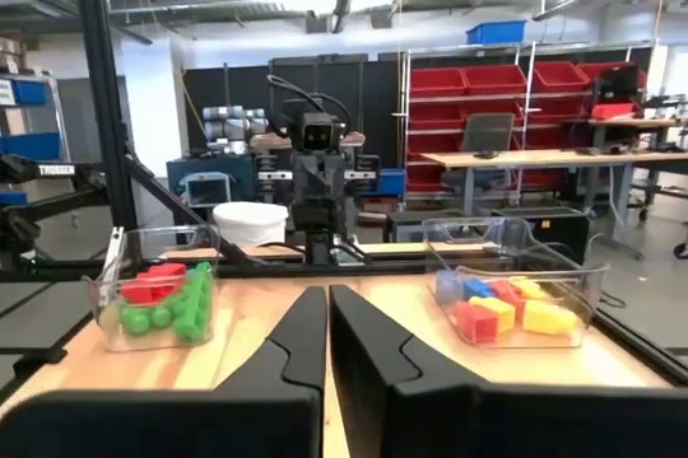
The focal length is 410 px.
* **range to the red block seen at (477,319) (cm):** 51.6
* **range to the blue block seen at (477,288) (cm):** 51.4
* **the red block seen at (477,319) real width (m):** 0.054
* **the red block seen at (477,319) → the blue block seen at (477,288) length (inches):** 1.6
